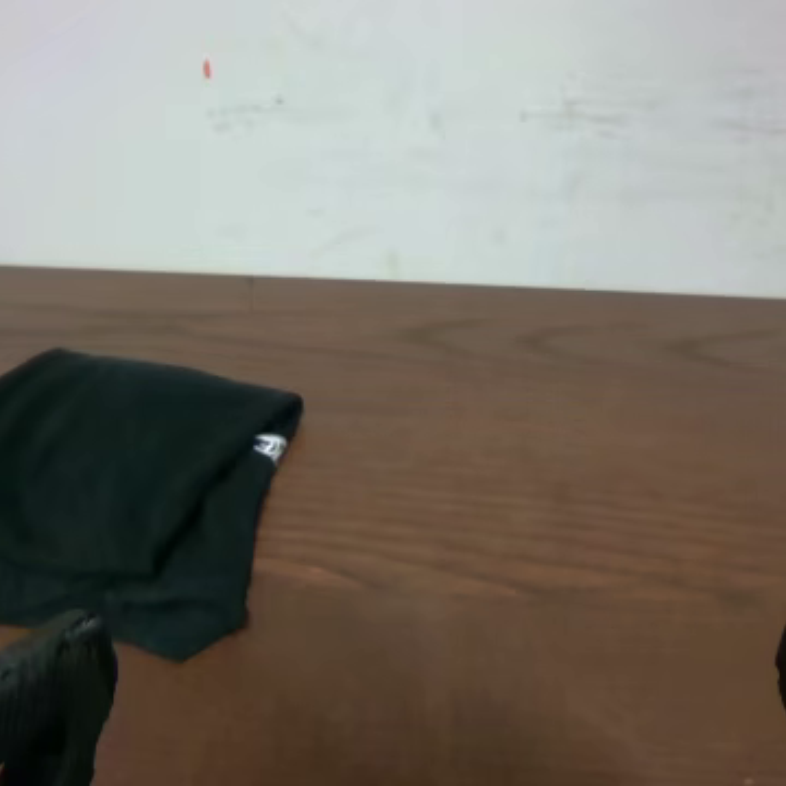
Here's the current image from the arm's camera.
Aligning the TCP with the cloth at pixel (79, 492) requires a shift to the left.
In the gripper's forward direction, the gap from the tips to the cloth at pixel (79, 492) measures 8 inches.
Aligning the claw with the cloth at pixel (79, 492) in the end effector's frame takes 7 inches left and 4 inches down.
